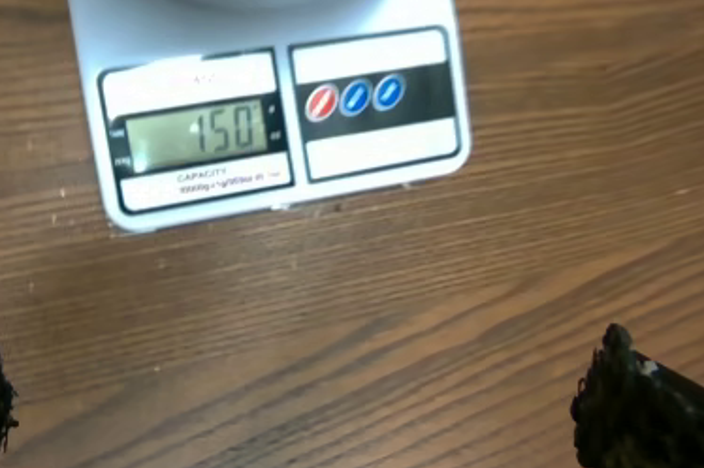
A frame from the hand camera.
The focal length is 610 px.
Does the width of the display exceed 10 mm?
yes

How long is the display at its longest point?
close to 52 mm

